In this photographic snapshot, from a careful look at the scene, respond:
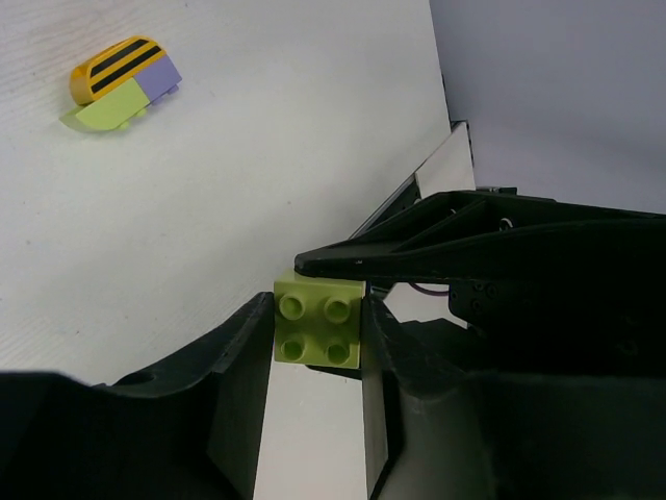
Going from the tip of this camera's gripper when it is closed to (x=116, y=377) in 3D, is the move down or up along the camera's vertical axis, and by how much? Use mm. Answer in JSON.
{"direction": "down", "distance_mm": 79}

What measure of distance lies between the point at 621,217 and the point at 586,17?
1.816 feet

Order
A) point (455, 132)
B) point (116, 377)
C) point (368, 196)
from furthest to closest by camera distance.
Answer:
1. point (455, 132)
2. point (368, 196)
3. point (116, 377)

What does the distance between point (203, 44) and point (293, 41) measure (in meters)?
0.107

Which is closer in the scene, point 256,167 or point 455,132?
point 256,167

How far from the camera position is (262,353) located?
0.400ft

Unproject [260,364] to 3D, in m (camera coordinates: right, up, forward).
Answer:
(-0.020, -0.032, 0.120)

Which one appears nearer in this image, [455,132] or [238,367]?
[238,367]

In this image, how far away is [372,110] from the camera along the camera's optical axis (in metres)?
0.516

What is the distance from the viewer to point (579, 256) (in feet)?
0.389

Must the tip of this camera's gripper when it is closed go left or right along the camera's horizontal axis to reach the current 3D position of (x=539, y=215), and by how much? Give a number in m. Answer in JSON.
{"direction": "right", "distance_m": 0.081}

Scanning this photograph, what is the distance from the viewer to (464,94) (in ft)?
2.220

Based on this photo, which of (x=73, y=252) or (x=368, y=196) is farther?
(x=368, y=196)

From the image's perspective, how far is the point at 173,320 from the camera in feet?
1.149

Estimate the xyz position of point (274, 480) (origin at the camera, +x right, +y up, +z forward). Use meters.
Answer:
(-0.064, -0.264, 0.476)

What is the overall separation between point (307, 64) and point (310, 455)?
468mm

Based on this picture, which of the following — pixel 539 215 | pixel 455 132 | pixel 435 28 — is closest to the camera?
pixel 539 215

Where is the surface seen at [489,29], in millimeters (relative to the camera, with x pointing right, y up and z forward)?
(237, 334, 592)

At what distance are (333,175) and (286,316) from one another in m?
0.357

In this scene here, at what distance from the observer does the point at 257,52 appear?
0.375 metres

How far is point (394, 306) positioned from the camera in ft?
2.052

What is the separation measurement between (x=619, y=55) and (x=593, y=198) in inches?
8.68

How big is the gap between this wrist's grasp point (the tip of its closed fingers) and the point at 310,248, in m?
0.319

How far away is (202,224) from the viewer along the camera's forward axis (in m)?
0.358

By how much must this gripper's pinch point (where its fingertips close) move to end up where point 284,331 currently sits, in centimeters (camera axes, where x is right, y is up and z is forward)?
(-1.0, -1.0, -0.4)

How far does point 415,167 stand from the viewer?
0.616m

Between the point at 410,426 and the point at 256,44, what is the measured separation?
1.288ft
